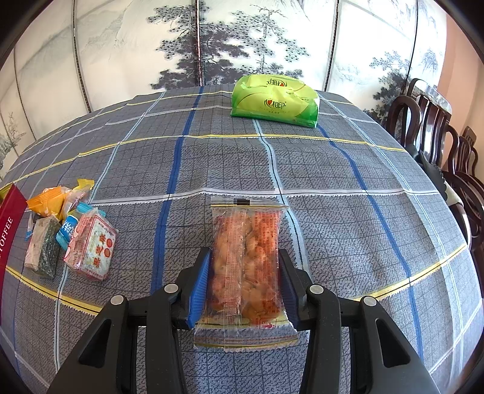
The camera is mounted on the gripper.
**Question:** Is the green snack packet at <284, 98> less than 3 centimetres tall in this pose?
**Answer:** no

